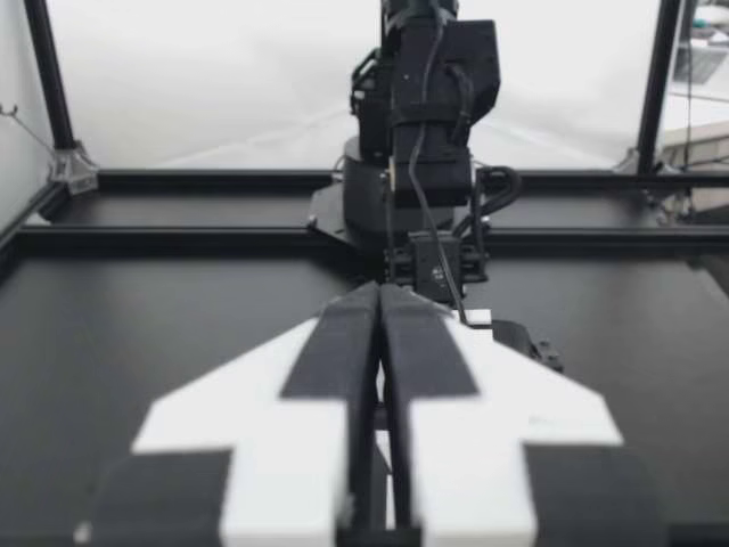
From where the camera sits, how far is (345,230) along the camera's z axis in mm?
753

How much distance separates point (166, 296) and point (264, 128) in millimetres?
364

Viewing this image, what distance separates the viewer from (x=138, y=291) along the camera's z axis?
69.9 cm

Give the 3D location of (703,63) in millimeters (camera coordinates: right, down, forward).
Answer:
(586, -383, 1345)

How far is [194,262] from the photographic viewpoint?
0.749 m

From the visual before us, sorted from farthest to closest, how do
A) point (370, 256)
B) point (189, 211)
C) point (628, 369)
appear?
1. point (189, 211)
2. point (370, 256)
3. point (628, 369)

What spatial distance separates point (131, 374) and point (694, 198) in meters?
0.710

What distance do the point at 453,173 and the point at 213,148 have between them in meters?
0.602

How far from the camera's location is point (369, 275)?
2.372ft

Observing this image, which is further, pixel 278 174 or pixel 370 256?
pixel 278 174

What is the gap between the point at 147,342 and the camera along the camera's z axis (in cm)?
62.3

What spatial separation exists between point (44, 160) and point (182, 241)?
246mm

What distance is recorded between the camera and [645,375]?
0.579 m

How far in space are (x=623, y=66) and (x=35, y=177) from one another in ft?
2.364

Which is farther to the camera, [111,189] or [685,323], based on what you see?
[111,189]

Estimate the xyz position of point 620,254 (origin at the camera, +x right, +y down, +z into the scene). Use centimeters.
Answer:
(24.2, -1.6, 75.6)

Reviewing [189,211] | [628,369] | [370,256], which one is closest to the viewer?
[628,369]

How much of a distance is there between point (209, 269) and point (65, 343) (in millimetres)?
162

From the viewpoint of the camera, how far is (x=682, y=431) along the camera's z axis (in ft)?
1.709

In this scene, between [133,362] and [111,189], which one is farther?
[111,189]

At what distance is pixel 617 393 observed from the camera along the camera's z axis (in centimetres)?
56.0

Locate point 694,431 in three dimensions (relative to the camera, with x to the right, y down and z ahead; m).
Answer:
(0.220, 0.116, 0.521)

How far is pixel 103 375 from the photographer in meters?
0.583
